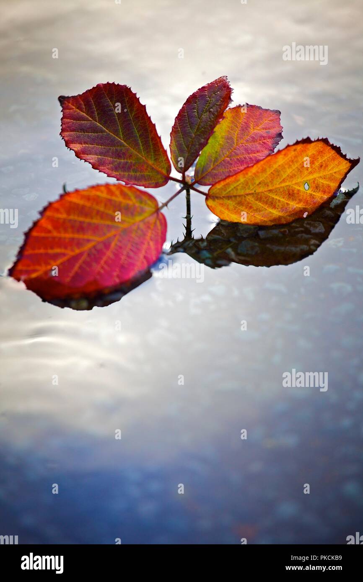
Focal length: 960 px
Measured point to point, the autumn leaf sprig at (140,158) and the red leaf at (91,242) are 2 in apart.
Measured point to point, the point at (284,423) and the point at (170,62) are 9 in apart.
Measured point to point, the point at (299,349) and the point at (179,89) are 7 in apart.
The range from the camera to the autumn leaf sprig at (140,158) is 15 in.
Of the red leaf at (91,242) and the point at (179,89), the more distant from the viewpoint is the point at (179,89).
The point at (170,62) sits 19 in from the camera.
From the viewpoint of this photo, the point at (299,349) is 13 in away.
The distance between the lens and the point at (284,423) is 12 in.
